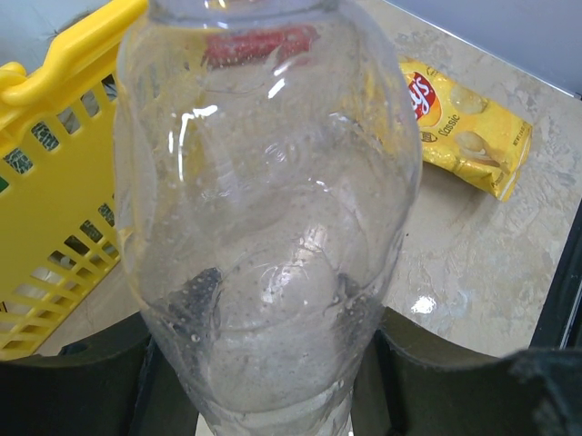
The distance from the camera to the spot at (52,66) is 15.6 centimetres.
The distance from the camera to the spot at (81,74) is 17.1 centimetres.
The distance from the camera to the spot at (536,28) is 52.0 centimetres.
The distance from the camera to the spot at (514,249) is 40.8 centimetres.
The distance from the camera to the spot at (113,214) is 29.5 centimetres.
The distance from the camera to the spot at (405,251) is 39.6 centimetres.
